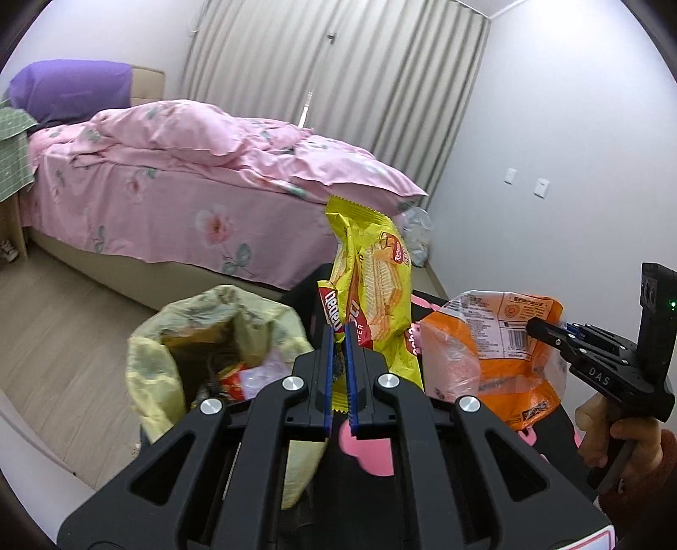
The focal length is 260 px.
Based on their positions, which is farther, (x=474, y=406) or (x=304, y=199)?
(x=304, y=199)

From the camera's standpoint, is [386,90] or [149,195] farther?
[386,90]

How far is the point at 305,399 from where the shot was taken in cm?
7.4

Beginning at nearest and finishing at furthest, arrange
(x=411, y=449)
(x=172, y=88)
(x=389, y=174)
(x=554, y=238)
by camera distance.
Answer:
(x=411, y=449) → (x=389, y=174) → (x=554, y=238) → (x=172, y=88)

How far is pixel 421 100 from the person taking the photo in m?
1.892

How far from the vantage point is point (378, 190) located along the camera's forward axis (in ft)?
1.855

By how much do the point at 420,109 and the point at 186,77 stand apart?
2341 mm

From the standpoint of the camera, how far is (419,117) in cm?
198.3

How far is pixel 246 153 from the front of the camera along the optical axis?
0.599m

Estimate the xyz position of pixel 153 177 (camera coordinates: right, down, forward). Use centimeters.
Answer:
(-50.1, -25.4, 55.4)

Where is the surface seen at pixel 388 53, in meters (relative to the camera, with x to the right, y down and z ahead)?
(0.468, -1.933, 1.686)

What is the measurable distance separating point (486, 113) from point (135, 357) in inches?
91.30

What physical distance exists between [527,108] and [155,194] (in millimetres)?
1889

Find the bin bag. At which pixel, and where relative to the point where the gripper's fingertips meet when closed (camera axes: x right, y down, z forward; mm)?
(178,334), offset (-182, 41, 125)

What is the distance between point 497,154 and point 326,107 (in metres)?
1.480

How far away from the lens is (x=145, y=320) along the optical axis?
0.758m

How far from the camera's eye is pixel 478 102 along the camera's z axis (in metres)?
1.644

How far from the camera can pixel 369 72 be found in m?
1.801

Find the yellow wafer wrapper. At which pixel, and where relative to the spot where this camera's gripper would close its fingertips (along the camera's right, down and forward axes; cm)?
(372, 271), offset (2.0, -3.4, 0.7)
